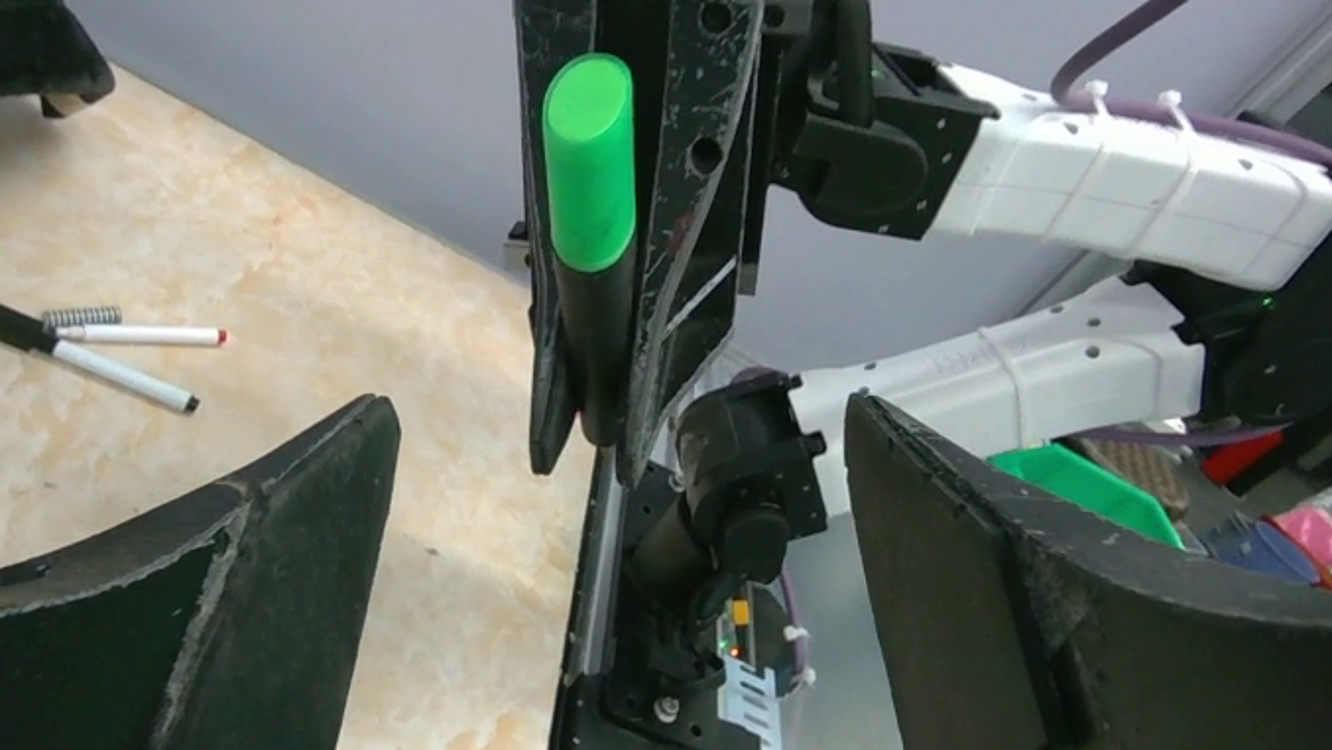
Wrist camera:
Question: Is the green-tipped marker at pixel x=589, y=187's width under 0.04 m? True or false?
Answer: True

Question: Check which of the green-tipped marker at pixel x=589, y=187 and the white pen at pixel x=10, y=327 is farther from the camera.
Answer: The white pen

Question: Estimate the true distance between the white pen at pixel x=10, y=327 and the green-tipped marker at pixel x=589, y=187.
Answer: 387 mm

